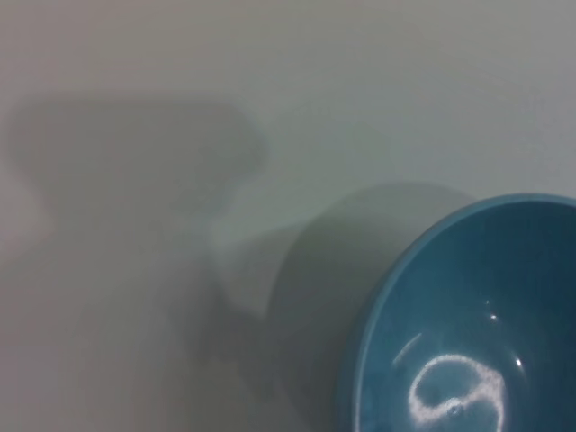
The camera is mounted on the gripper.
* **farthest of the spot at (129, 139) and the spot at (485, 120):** the spot at (485, 120)
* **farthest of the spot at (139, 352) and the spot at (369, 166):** the spot at (369, 166)
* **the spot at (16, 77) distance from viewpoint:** 9.7 inches
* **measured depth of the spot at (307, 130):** 10.6 inches
